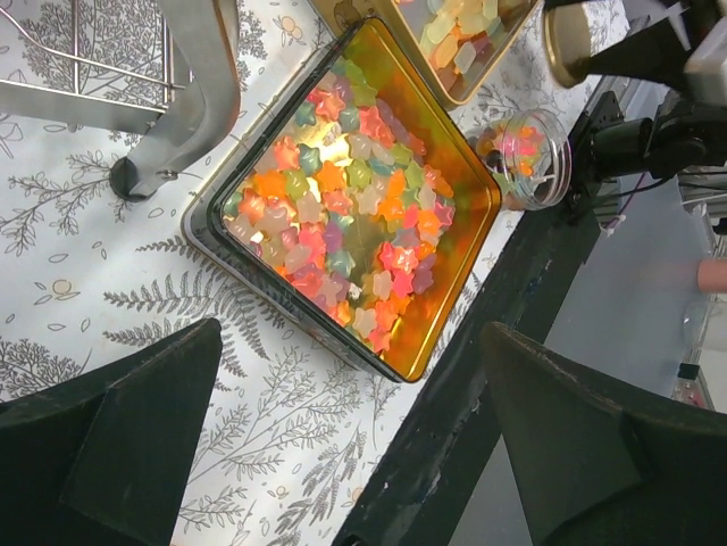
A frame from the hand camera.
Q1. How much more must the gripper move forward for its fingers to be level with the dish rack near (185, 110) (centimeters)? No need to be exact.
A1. 5 centimeters

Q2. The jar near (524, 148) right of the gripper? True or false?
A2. true

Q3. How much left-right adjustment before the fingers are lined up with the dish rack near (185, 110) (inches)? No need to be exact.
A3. left 2 inches

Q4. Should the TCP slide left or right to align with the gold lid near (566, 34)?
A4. right

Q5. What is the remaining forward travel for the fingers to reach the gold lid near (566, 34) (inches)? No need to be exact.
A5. 13 inches

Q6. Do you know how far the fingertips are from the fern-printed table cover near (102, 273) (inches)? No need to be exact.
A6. 6 inches

